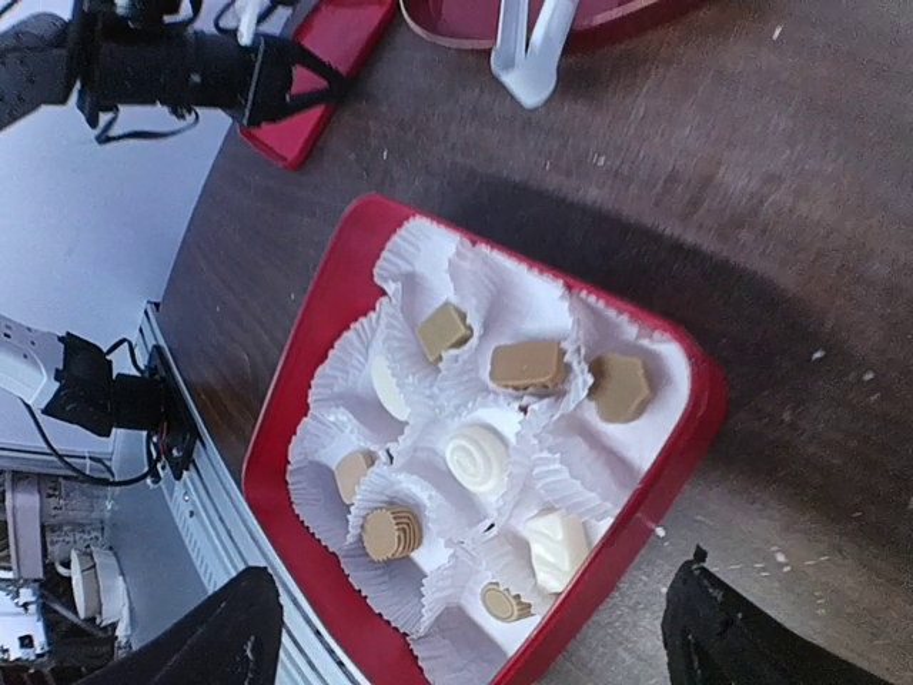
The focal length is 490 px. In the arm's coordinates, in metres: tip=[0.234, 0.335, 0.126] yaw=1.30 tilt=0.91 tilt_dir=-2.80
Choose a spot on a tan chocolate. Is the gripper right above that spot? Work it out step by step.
Tan chocolate: pixel (619, 391)
Going straight down, the gripper lands at: (578, 559)
Offset right in the picture ≈ 0.004 m
Offset up in the picture ≈ 0.056 m
Picture right, in the arm's axes = (cos(yaw), sin(yaw)) = (cos(1.30), sin(1.30)) = (0.267, 0.964)
Picture up, in the arm's axes = (-sin(yaw), cos(yaw)) = (-0.964, 0.267)
Move = offset right × picture right + offset up × picture up = 0.004 × (0.267, 0.964) + 0.056 × (-0.964, 0.267) = (-0.053, 0.019) m
New position = tip + move = (0.234, 0.335) + (-0.053, 0.019) = (0.181, 0.354) m
Distance to move = √((-0.053)² + 0.019²) = 0.056 m
Lined up (within 0.02 m)? 0.056 ≥ 0.02, so no
